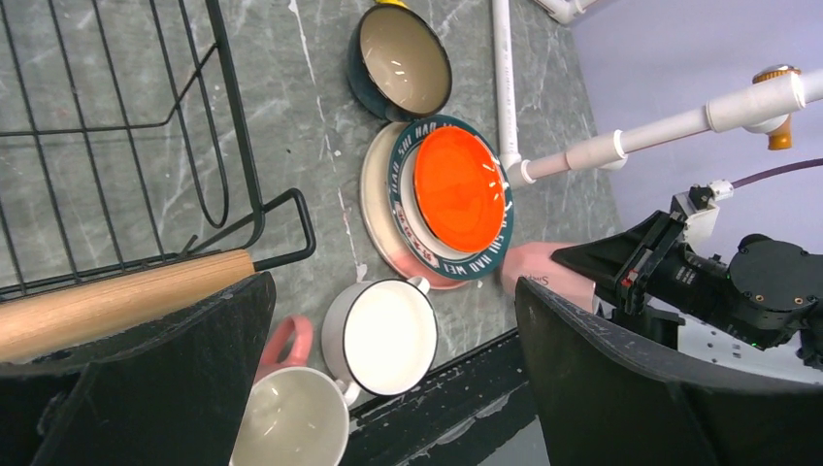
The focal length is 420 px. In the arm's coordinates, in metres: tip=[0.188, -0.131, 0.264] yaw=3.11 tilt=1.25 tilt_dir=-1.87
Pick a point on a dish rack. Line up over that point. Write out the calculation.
Dish rack: pixel (32, 189)
Where the gripper would land: (211, 318)
Offset right in the image ≈ -0.128 m
Offset up in the image ≈ 0.081 m
Image right, in the arm's axes = (cos(yaw), sin(yaw)) = (cos(3.11), sin(3.11)) = (-1.000, 0.032)
Image up, in the arm's axes = (-sin(yaw), cos(yaw)) = (-0.032, -1.000)
Move = offset right × image right + offset up × image up = -0.128 × (-1.000, 0.032) + 0.081 × (-0.032, -1.000) = (0.125, -0.085) m
Goal = tip + move = (0.188, -0.131) + (0.125, -0.085) = (0.313, -0.216) m
Length of the move = √(0.125² + (-0.085)²) = 0.151 m
Lined up to begin with (within 0.02 m)? 0.151 ≥ 0.02, so no
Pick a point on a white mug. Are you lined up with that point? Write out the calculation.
White mug: pixel (378, 335)
Where the gripper would land: (211, 318)
Offset right in the image ≈ 0.144 m
Offset up in the image ≈ -0.009 m
Image right, in the arm's axes = (cos(yaw), sin(yaw)) = (cos(3.11), sin(3.11)) = (-1.000, 0.032)
Image up, in the arm's axes = (-sin(yaw), cos(yaw)) = (-0.032, -1.000)
Move = offset right × image right + offset up × image up = 0.144 × (-1.000, 0.032) + (-0.009) × (-0.032, -1.000) = (-0.144, 0.014) m
Goal = tip + move = (0.188, -0.131) + (-0.144, 0.014) = (0.044, -0.117) m
Length of the move = √((-0.144)² + 0.014²) = 0.145 m
Lined up (within 0.02 m)? 0.145 ≥ 0.02, so no
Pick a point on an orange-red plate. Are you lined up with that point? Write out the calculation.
Orange-red plate: pixel (458, 180)
Where the gripper would land: (211, 318)
Offset right in the image ≈ 0.251 m
Offset up in the image ≈ 0.176 m
Image right, in the arm's axes = (cos(yaw), sin(yaw)) = (cos(3.11), sin(3.11)) = (-1.000, 0.032)
Image up, in the arm's axes = (-sin(yaw), cos(yaw)) = (-0.032, -1.000)
Move = offset right × image right + offset up × image up = 0.251 × (-1.000, 0.032) + 0.176 × (-0.032, -1.000) = (-0.257, -0.168) m
Goal = tip + move = (0.188, -0.131) + (-0.257, -0.168) = (-0.069, -0.299) m
Length of the move = √((-0.257)² + (-0.168)²) = 0.307 m
Lined up (within 0.02 m)? 0.307 ≥ 0.02, so no
